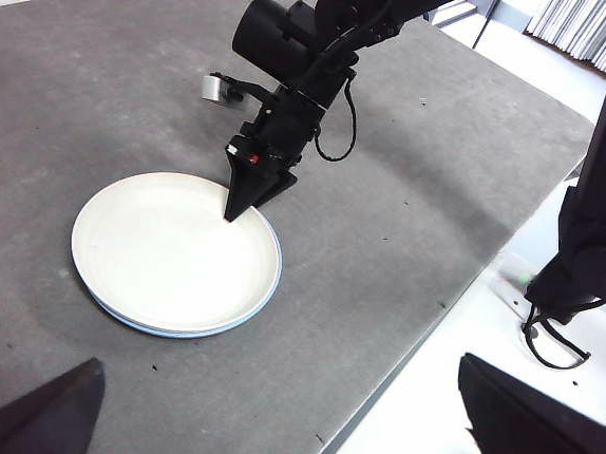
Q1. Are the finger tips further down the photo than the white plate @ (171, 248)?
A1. Yes.

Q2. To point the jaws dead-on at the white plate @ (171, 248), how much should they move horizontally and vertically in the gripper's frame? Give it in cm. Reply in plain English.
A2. Move 11.9 centimeters to the left and 10.1 centimeters down.

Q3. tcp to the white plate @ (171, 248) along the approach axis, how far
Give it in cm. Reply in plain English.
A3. 37.0 centimeters ahead.

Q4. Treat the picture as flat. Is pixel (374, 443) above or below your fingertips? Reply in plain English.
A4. In the picture, pixel (374, 443) is below the fingertips.

